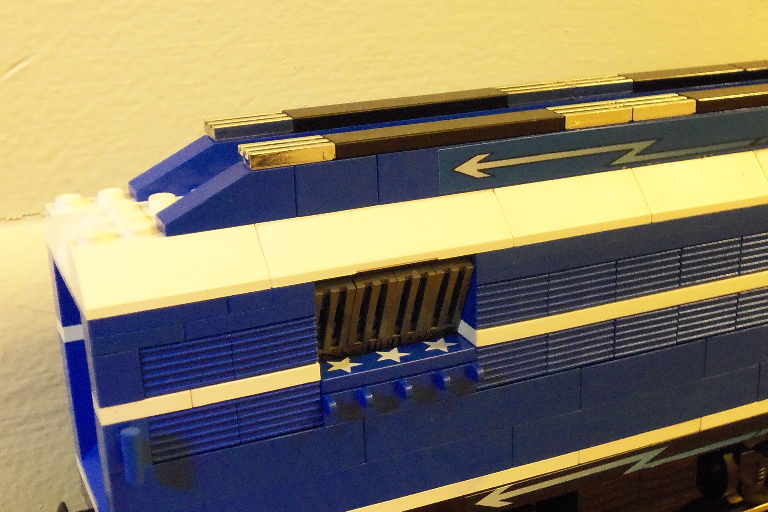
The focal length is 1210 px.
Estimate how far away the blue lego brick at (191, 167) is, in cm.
23.6
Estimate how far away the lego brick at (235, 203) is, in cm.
21.5
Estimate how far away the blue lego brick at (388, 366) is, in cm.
23.3
